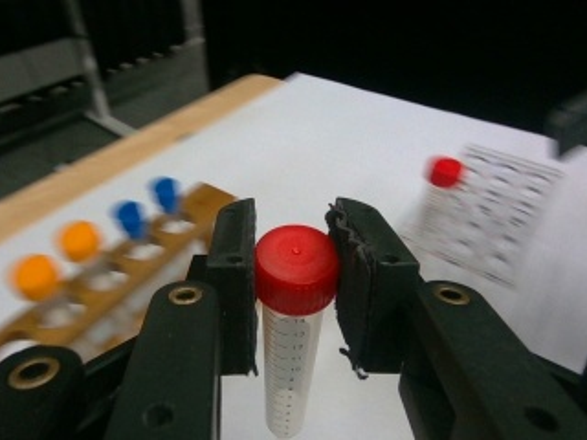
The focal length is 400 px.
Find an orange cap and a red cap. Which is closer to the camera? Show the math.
Orange cap: pixel (37, 275), depth ~ 18.4 cm
Red cap: pixel (296, 259), depth ~ 9.1 cm
Depths: 9.1 < 18.4
Answer: red cap
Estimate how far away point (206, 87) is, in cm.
214.1
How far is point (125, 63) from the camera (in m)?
2.31
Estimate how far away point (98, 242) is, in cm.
20.7
